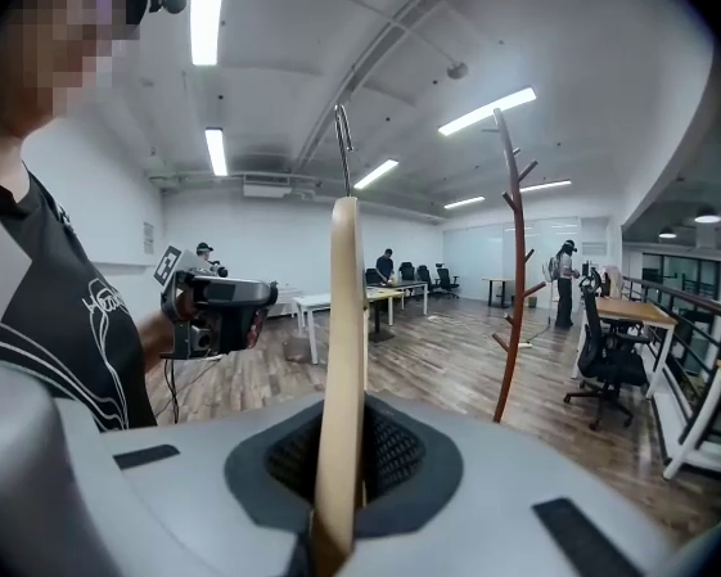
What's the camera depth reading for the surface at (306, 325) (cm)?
Measured from the camera, the surface at (306, 325) is 373 centimeters away.

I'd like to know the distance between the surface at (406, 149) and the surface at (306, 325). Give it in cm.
The distance of the surface at (406, 149) from the surface at (306, 325) is about 425 centimeters.

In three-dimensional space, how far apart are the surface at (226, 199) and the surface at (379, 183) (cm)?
distance from the surface at (226, 199) to the surface at (379, 183) is roughly 387 centimeters

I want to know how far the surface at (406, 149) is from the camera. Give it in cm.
The surface at (406, 149) is at a depth of 361 centimeters.

